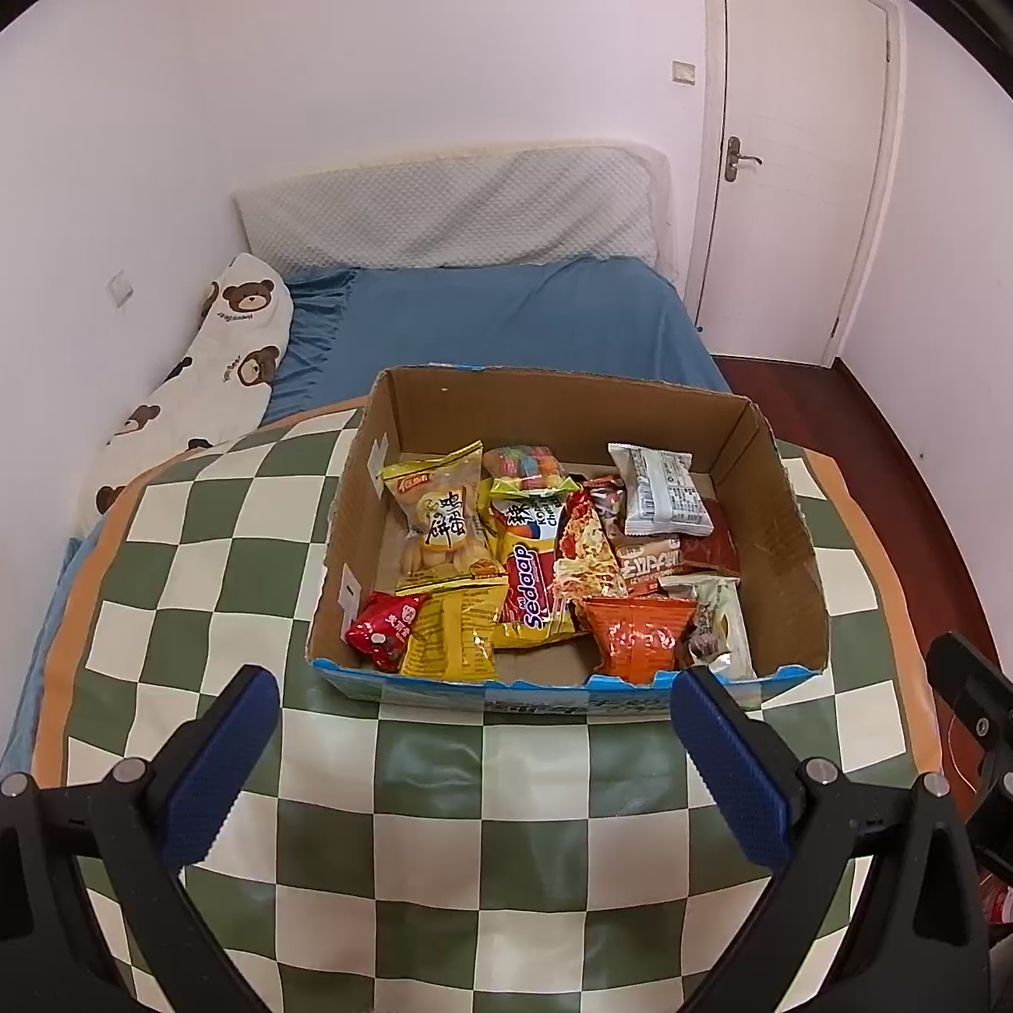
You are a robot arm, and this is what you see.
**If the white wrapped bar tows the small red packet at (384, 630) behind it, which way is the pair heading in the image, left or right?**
right

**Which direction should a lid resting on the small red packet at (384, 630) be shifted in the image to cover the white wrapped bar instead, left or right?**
right

